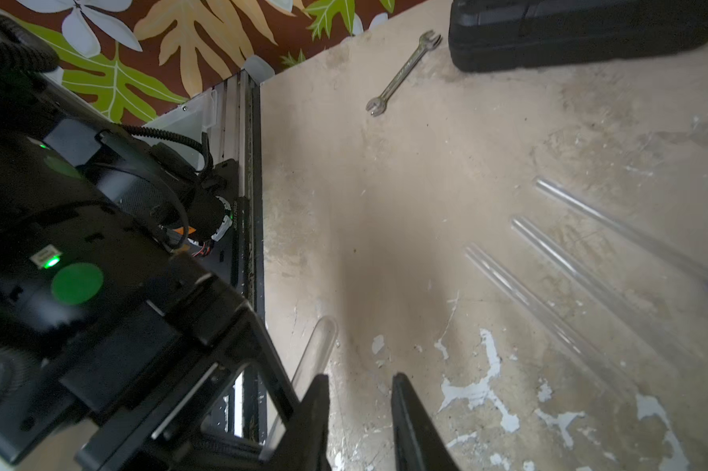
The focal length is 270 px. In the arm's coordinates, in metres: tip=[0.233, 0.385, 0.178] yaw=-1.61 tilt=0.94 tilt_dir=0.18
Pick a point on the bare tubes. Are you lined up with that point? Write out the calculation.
Bare tubes: at (555, 255)
Going straight down, the gripper lands at: (412, 379)
Error right in the image ≈ 0.135 m
Error up in the image ≈ 0.095 m
Image right, in the arm's axes = (cos(yaw), sin(yaw)) = (cos(-1.61), sin(-1.61)) = (-0.039, -0.999)
Image up, in the arm's axes = (-sin(yaw), cos(yaw)) = (0.999, -0.039)
Move = error right × image right + error up × image up = 0.135 × (-0.039, -0.999) + 0.095 × (0.999, -0.039) = (0.090, -0.139) m
Goal = tip + move = (0.233, 0.385) + (0.090, -0.139) = (0.323, 0.246) m
Distance to move = √(0.090² + (-0.139)²) = 0.166 m
Lined up (within 0.02 m)? 0.166 ≥ 0.02, so no
